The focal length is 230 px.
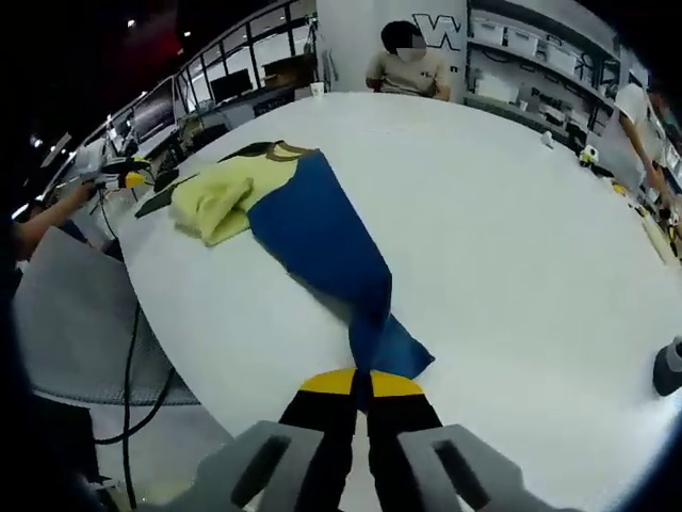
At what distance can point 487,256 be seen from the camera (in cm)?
19.9

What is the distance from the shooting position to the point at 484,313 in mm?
161

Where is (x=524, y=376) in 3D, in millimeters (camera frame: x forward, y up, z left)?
(128, -90, -143)

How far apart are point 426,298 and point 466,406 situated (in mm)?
89

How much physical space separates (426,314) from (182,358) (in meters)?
0.183

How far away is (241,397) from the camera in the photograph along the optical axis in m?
0.112

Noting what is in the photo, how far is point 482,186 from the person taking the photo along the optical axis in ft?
0.930

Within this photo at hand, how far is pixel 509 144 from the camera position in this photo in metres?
0.509

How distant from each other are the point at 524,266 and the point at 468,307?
11.1 cm

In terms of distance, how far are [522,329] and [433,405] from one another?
0.368 ft

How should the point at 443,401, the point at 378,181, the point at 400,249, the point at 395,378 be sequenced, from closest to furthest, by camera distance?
the point at 395,378 → the point at 443,401 → the point at 400,249 → the point at 378,181

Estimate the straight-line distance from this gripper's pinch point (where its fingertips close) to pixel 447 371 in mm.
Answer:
57

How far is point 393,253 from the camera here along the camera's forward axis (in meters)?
0.188

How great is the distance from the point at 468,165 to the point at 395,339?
33.6 centimetres

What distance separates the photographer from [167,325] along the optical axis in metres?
0.129

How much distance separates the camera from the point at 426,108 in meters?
0.551

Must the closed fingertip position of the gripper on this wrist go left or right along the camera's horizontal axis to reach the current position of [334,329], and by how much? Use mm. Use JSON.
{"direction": "left", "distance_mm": 23}

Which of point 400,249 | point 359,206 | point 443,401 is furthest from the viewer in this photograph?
point 359,206

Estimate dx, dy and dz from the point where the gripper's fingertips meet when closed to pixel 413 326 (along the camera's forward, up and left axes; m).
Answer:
(0.023, 0.013, -0.033)

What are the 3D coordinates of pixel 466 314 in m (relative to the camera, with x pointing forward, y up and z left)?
(0.160, -0.038, -0.091)

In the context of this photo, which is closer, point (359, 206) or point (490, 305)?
point (490, 305)

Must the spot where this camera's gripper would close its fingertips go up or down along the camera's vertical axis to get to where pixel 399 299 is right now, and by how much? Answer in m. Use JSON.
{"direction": "up", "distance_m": 0.031}

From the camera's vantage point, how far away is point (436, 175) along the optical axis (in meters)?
0.278

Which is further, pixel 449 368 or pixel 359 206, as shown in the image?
pixel 359 206

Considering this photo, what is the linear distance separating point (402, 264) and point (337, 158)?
181 mm

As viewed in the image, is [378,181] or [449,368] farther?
[378,181]

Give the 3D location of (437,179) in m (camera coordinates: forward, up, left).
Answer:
(0.272, 0.117, -0.116)
